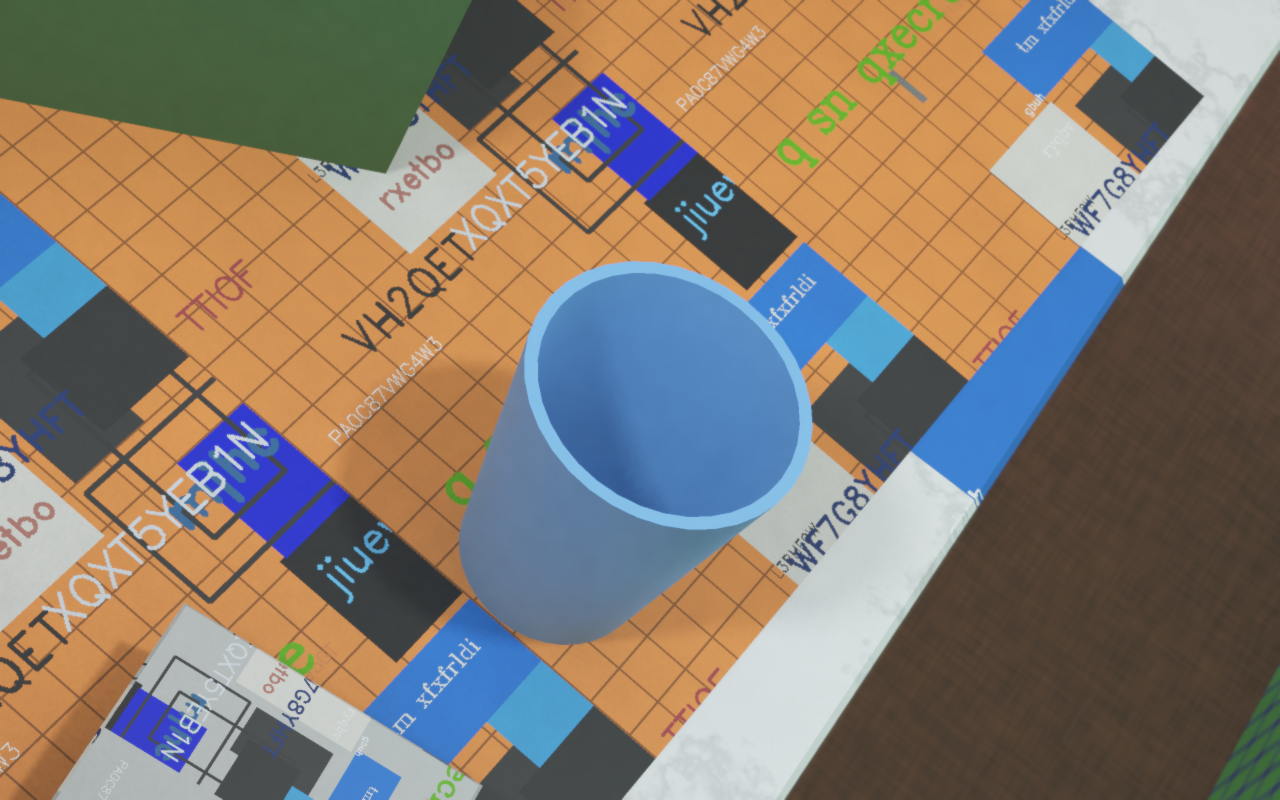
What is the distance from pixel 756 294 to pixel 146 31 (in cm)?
17.5

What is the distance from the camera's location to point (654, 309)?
631mm

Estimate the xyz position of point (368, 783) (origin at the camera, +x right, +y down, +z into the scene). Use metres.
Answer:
(-0.058, 0.081, 0.592)

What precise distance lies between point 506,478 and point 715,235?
0.144 m

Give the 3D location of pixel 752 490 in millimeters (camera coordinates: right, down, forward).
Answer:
(25, 20, 623)

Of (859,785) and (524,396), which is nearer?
(524,396)

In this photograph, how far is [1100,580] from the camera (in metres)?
1.878

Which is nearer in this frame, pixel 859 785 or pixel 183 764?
pixel 183 764

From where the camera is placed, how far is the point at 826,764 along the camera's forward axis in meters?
1.730

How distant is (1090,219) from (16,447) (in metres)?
0.316

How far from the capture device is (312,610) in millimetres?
640

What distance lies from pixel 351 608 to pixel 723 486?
0.090m

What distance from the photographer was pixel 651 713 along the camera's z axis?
2.159ft

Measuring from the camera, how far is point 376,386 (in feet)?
2.220

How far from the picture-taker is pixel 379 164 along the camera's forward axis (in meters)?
0.706

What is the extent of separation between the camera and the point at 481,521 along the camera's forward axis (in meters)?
0.639

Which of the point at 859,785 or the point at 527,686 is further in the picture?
the point at 859,785

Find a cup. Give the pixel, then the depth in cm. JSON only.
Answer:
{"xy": [647, 430], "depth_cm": 66.0}
